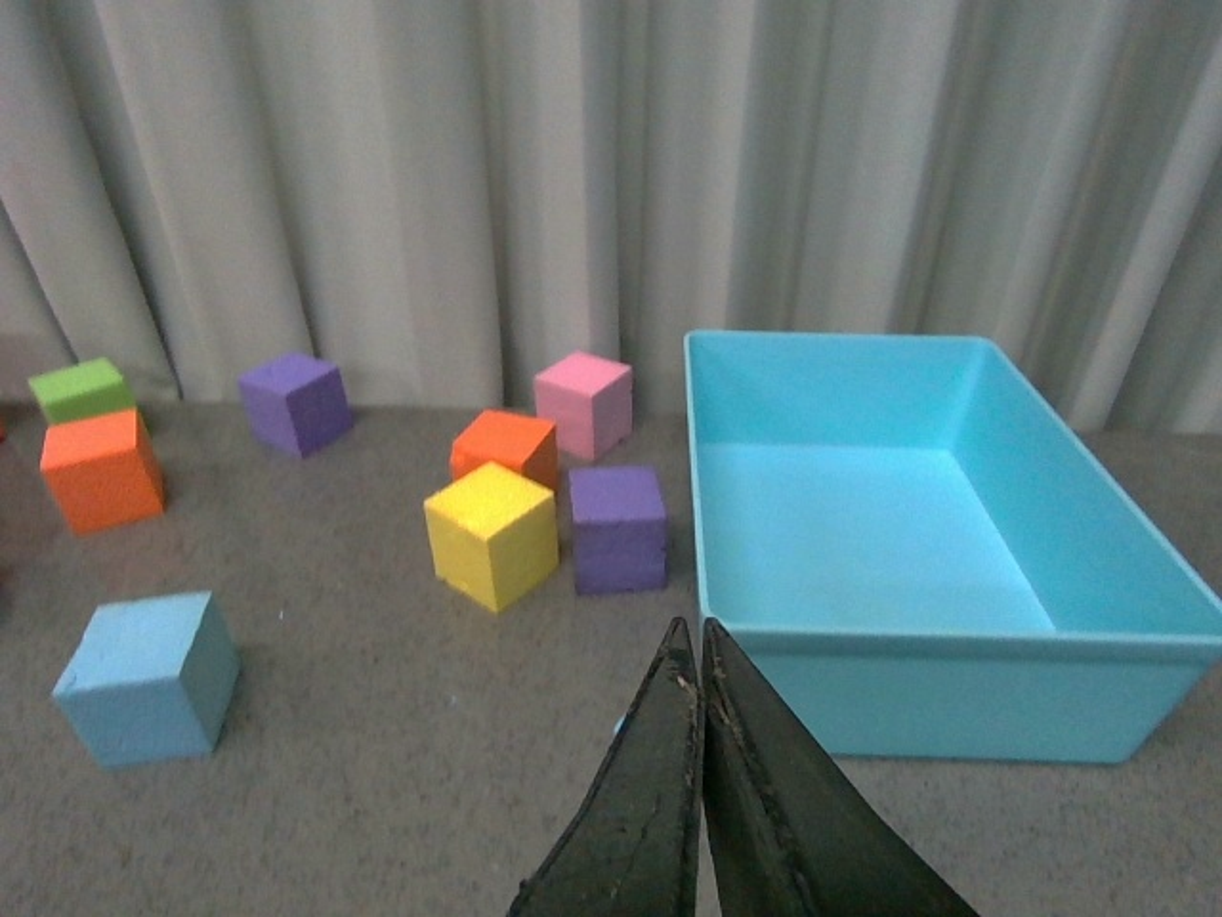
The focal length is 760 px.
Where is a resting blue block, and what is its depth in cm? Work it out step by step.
Position in the image: (142, 692)
Endpoints: (134, 602), (156, 759)
Size in the image = √((156 − 134)² + (759 − 602)²) = 159 px
True size ≈ 8.1 cm
Distance from the camera = focal length × true size / size in the image = 760 × 8.1 / 159 = 38.7 cm
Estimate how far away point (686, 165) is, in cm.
62.3
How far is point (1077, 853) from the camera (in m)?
0.344
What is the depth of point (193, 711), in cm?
37.2
